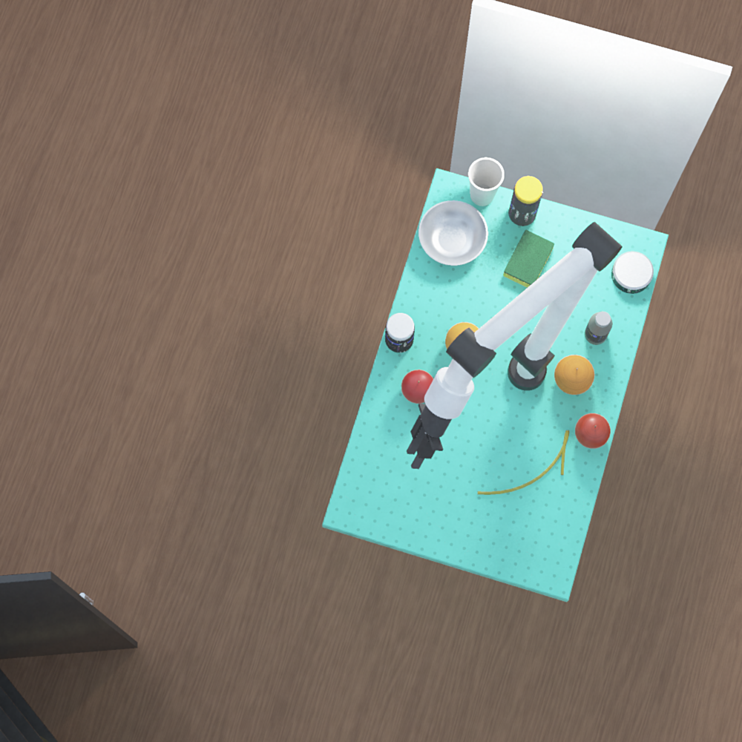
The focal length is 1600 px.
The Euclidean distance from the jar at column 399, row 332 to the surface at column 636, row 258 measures 0.53 meters.
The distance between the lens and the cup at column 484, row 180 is 3.40 meters.
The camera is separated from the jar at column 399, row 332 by 3.23 meters.
